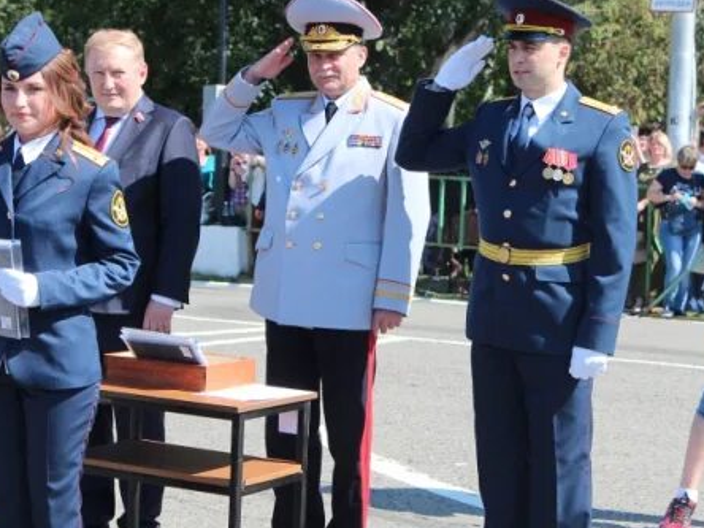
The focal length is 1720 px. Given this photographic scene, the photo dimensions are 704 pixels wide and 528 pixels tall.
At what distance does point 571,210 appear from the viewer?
18.8 ft

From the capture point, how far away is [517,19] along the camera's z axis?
5.66 metres

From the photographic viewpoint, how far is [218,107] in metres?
6.29

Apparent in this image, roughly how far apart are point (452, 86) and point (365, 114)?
46cm

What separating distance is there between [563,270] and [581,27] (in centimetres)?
82

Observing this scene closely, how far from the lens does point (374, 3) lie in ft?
94.0

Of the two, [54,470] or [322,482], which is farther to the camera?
[322,482]

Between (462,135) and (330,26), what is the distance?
1.93 feet

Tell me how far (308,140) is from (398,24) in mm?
21800

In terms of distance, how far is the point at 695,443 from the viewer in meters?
7.02

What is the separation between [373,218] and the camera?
242 inches

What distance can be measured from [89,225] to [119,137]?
4.79ft

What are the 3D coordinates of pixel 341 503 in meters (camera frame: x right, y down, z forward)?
(-0.04, 0.87, 6.21)

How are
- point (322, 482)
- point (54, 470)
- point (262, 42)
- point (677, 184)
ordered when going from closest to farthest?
point (54, 470) < point (322, 482) < point (677, 184) < point (262, 42)

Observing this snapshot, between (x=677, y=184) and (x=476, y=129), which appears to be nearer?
(x=476, y=129)

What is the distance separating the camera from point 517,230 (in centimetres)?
579

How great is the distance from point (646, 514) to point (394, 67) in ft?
67.9

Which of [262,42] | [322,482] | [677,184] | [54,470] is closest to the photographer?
[54,470]

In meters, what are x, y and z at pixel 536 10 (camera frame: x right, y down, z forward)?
(0.60, -0.83, 5.62)

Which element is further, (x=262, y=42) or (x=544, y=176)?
(x=262, y=42)

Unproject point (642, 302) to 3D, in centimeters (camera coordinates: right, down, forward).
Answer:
(303, 40, 1783)

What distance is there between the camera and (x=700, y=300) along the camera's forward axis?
17.6 m

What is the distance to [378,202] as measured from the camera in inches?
242
